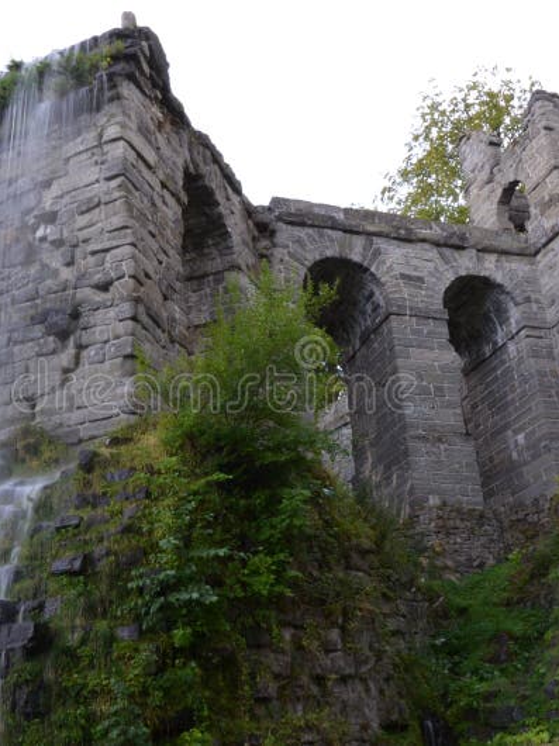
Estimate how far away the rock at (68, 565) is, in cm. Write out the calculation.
Opposite edges: (51, 566), (87, 563)
Physical span: about 22.6 cm
Span in pixels = sqrt((87 - 51)^2 + (566 - 563)^2) = 36 px
Focal length: about 950 px
Depth = focal length * physical span / span in pixels = 950 * 22.6 / 36 = 596.4 cm
